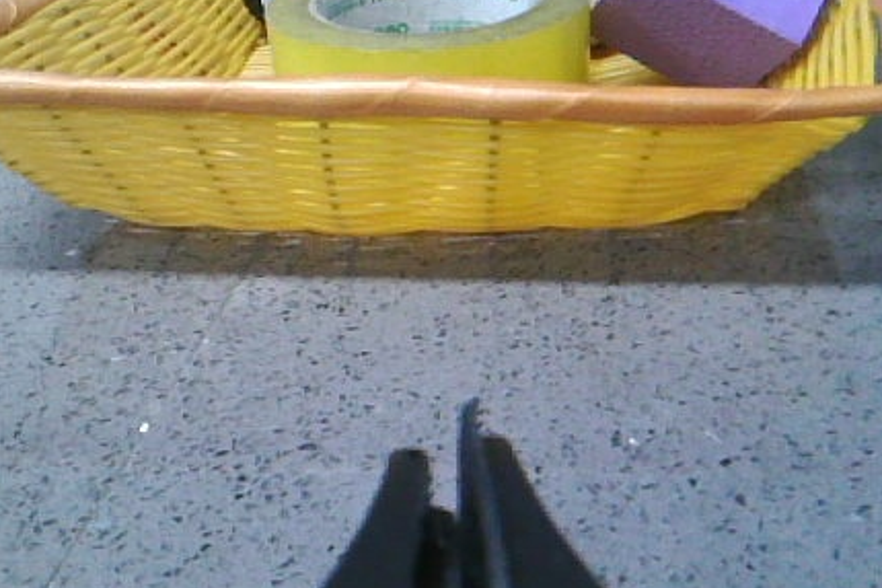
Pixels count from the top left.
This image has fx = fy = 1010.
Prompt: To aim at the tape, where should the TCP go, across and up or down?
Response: left by 0.6 cm, up by 1.6 cm

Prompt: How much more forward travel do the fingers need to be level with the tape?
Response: approx. 29.9 cm

